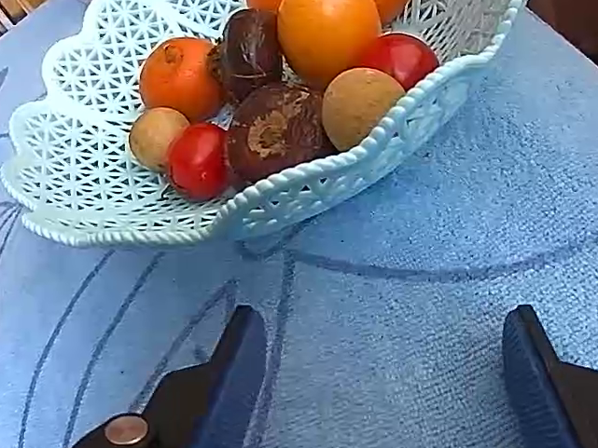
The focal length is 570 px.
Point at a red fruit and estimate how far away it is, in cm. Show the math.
Position in the image: (196, 156)
Edges: (197, 124), (197, 199)
Size in pixels = 199 − 124 = 75 px
Physical size ≈ 2.6 cm
Distance from the camera = focal length × physical size ÷ size in pixels = 570 × 2.6 ÷ 75 = 19.8 cm
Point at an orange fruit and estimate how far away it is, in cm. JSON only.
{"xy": [326, 21], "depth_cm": 18.6}
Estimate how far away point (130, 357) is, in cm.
16.9
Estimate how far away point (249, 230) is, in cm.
13.9
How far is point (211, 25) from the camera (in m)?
0.264
